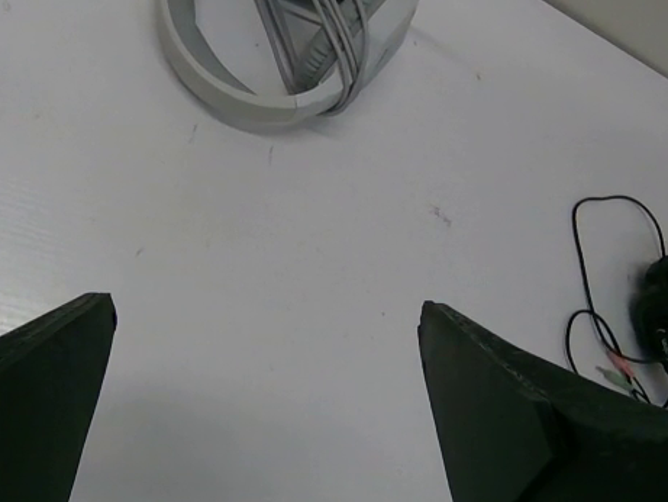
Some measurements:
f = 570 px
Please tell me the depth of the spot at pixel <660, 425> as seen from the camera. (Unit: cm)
Around 7.1 cm
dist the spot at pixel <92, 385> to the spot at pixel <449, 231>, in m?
Around 0.439 m
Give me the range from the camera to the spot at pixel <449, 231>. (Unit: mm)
Around 536 mm
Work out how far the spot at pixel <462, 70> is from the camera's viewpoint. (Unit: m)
Around 0.588 m
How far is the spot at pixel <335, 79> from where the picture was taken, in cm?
Around 42.2 cm
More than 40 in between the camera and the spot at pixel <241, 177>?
No
